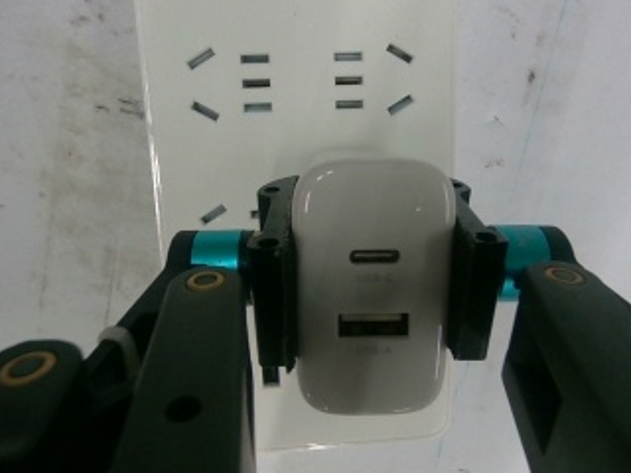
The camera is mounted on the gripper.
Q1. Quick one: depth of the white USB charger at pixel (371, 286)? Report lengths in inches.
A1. Close to 3.7 in.

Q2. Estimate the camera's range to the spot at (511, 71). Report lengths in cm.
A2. Approximately 14.7 cm.

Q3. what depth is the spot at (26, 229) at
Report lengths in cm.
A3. Somewhere near 14.9 cm.

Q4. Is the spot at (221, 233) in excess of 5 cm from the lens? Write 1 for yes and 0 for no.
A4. 1

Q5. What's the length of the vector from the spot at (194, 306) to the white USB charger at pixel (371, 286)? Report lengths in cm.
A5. roughly 3.9 cm

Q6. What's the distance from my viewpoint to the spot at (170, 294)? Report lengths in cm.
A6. The depth is 7.3 cm.

